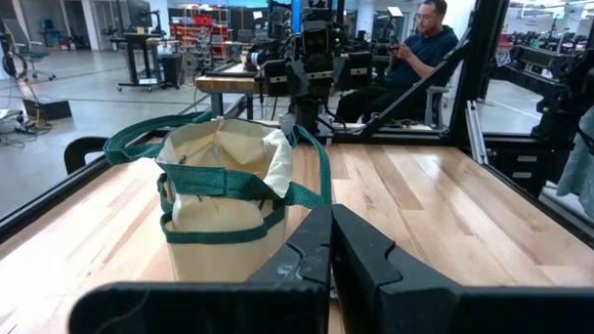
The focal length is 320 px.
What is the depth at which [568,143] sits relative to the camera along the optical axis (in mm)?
693

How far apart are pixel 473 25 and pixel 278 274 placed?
2.529 feet

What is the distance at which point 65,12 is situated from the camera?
4400mm

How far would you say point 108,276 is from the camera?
1.132ft

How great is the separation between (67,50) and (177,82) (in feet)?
6.555

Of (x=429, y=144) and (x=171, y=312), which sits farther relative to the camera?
(x=429, y=144)

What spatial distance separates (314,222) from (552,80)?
0.803 meters

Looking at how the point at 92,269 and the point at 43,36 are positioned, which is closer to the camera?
the point at 92,269

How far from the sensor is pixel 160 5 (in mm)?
4058

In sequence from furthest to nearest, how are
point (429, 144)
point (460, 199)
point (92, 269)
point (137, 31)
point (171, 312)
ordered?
point (137, 31), point (429, 144), point (460, 199), point (92, 269), point (171, 312)

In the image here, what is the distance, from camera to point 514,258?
39.1cm

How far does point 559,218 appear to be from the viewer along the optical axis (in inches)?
18.34

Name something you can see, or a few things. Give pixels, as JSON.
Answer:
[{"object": "person", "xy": [417, 50]}]

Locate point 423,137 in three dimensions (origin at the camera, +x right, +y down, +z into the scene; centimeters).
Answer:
(31.3, -7.4, 77.6)

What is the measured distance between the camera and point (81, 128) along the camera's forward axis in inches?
115.80

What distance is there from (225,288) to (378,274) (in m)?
0.036

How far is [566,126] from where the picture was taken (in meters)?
0.677

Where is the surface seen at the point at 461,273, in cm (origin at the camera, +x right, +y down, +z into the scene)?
(19.3, 12.5, 36.3)
